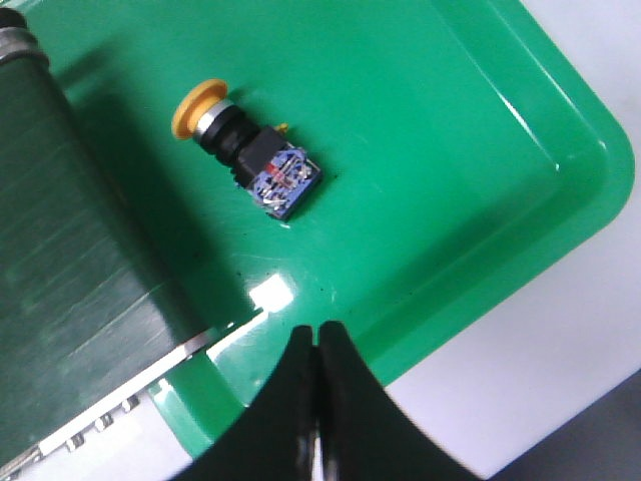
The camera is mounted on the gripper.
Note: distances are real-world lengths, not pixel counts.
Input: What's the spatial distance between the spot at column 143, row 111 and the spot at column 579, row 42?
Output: They're about 9.8 inches apart.
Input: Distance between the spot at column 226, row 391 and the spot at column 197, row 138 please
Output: That's roughly 5.3 inches.
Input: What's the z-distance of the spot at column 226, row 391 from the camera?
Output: It's about 10.4 inches away.
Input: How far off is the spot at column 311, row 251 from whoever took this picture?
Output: 10.8 inches, roughly.
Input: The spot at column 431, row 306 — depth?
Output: 9.5 inches or so.
